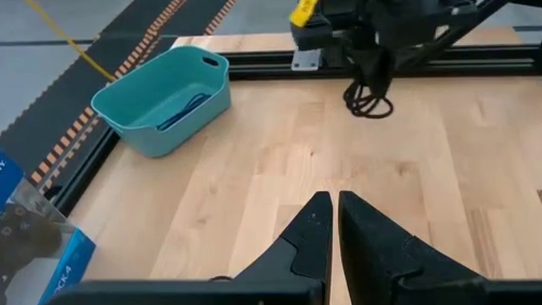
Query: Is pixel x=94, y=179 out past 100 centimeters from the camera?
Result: no
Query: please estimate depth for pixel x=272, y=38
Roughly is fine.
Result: 77 centimeters
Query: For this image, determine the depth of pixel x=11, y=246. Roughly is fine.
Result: 35 centimeters
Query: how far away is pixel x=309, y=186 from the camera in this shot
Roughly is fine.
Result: 48 centimeters
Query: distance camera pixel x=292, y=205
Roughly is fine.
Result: 46 centimeters
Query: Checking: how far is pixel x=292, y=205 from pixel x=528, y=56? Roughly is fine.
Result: 51 centimeters
